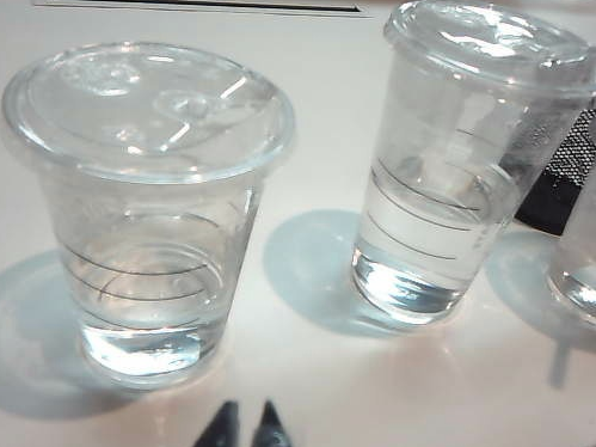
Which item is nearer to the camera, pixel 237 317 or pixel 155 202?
pixel 155 202

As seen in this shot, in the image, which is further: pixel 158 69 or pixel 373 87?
pixel 373 87

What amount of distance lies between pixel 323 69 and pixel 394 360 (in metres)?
0.351

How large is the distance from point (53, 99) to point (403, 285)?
18.5 centimetres

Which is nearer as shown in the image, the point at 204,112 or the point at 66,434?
the point at 204,112

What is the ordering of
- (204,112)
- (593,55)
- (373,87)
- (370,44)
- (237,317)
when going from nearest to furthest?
(204,112) < (593,55) < (237,317) < (373,87) < (370,44)

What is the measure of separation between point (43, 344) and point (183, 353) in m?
0.067

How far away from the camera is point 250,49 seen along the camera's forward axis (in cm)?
55.2

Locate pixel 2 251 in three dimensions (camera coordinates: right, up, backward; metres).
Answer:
(-0.154, -0.015, -0.288)

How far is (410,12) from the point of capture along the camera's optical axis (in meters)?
0.233

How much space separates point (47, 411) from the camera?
22.6 cm

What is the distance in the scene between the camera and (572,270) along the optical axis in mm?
310

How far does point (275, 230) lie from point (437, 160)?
0.443 feet

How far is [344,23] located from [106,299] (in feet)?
1.818

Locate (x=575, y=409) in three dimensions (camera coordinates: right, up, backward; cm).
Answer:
(13.7, -9.1, -27.1)

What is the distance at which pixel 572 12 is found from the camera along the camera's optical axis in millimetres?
906

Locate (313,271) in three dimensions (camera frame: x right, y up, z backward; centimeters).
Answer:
(0.9, -2.8, -31.5)

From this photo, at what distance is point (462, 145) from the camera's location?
0.220 metres

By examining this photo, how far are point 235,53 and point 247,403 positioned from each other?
15.37 inches

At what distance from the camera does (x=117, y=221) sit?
0.563 feet

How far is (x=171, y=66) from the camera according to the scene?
201mm

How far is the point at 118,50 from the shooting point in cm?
20.1

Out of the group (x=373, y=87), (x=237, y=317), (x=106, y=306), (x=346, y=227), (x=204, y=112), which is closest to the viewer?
(x=204, y=112)
